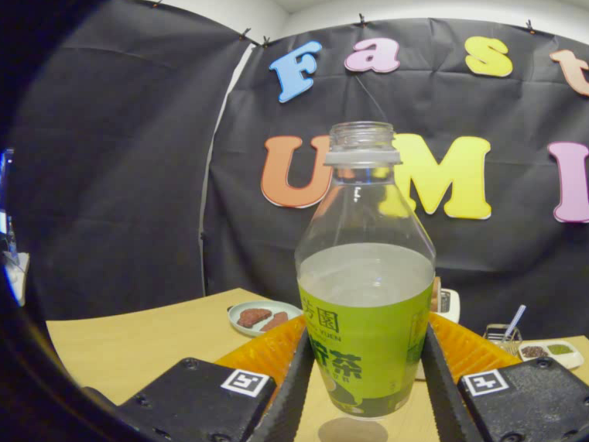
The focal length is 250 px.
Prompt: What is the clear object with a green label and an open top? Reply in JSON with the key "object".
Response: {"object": "bottle"}

Prompt: Checking: how far is the bottle at (365, 279) from my camera right now?
Response: 8.7 cm

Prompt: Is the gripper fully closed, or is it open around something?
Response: Open around something

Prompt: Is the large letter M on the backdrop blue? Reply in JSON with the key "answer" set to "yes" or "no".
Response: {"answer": "no"}

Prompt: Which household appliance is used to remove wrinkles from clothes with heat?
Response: An iron

